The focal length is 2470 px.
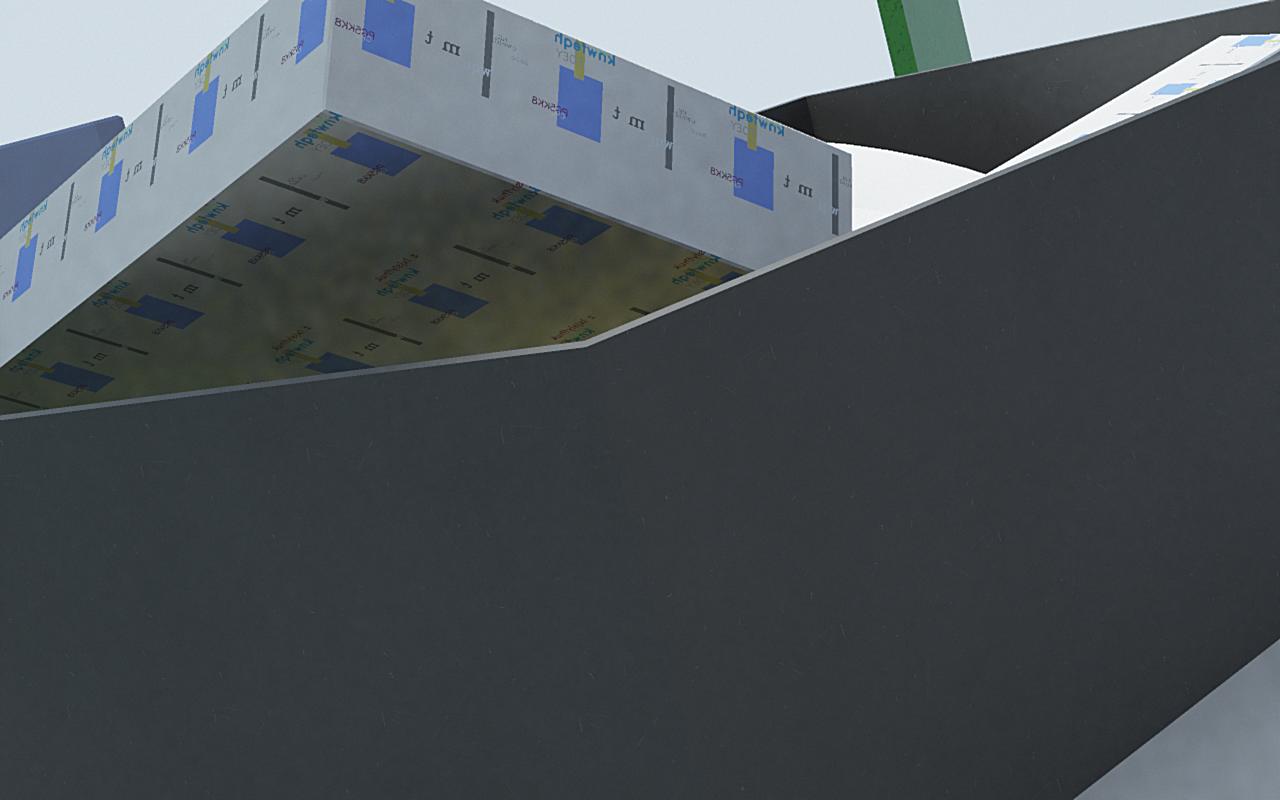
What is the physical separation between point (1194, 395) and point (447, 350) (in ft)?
0.77

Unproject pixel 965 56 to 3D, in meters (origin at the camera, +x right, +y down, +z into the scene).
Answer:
(0.441, -0.465, 3.343)

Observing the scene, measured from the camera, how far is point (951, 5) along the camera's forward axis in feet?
10.90

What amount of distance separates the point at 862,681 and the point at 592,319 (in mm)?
192

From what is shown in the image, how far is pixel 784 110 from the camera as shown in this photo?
123.2 cm

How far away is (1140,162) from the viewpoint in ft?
2.40

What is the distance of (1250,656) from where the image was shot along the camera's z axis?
75.7cm

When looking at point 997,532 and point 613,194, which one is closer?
point 997,532

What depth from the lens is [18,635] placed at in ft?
2.46

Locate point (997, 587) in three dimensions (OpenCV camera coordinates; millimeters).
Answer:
(96, 50, 663)

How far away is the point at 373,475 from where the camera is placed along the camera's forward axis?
617 mm

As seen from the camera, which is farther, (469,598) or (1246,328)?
(1246,328)

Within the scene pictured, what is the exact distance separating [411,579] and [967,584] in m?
0.15

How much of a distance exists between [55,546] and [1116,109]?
1.568 ft

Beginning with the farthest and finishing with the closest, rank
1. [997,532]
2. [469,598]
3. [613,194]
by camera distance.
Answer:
[613,194] > [997,532] > [469,598]

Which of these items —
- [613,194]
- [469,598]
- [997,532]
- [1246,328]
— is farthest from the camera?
[1246,328]

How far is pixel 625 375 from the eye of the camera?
0.56 metres

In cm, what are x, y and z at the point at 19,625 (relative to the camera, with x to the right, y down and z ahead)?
(-18.8, 6.8, 74.6)

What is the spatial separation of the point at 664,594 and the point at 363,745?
0.12 metres

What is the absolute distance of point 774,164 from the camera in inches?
29.75

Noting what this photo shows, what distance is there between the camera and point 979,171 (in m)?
1.19

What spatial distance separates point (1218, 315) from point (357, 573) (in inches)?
11.35
